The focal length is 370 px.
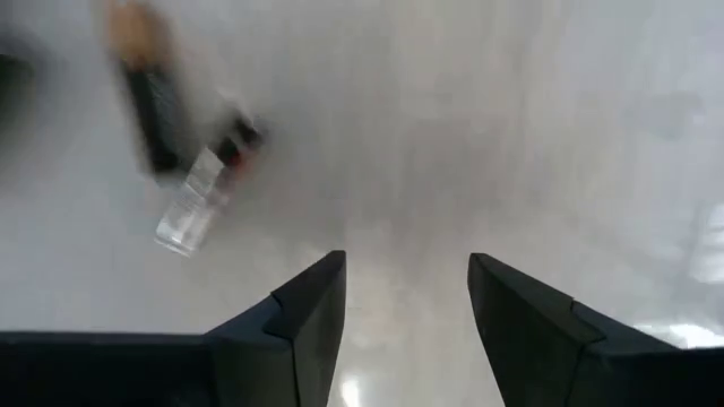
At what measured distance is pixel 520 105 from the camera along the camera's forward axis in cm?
10.4

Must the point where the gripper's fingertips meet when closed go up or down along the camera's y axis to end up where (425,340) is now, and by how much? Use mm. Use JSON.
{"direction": "down", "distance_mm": 29}

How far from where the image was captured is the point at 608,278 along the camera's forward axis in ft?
0.419

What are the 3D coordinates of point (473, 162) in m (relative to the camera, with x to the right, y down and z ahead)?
(0.032, -0.013, 0.108)

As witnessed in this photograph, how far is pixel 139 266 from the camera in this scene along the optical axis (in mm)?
112

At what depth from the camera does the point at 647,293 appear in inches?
5.18

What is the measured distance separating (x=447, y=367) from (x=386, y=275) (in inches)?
1.89

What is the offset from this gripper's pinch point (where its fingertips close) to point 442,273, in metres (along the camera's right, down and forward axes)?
(0.016, 0.003, 0.012)

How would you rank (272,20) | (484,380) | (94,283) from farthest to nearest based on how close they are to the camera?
1. (484,380)
2. (94,283)
3. (272,20)

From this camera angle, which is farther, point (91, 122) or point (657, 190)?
point (657, 190)

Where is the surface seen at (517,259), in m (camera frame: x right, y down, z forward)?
(0.051, 0.017, 0.122)

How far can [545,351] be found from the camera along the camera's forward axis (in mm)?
67

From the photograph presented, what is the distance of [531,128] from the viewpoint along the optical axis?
0.106 m

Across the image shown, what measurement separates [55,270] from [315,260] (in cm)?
7.9

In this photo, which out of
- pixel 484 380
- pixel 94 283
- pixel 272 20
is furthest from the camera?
pixel 484 380

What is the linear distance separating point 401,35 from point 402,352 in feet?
0.342

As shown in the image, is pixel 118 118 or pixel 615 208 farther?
pixel 615 208

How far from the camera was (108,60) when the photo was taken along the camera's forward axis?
0.299 feet

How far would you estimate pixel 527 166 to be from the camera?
110 mm

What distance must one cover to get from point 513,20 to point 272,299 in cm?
9.1

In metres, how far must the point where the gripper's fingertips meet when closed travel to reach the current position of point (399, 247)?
0.010

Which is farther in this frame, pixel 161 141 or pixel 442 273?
pixel 442 273

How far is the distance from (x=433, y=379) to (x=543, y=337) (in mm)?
82

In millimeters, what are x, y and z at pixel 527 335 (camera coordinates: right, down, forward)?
(33, 26, 73)

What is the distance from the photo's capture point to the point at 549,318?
67mm

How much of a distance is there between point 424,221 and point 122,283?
0.317 ft

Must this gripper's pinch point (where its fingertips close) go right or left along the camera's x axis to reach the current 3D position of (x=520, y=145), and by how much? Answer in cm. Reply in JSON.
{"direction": "right", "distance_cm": 3.6}
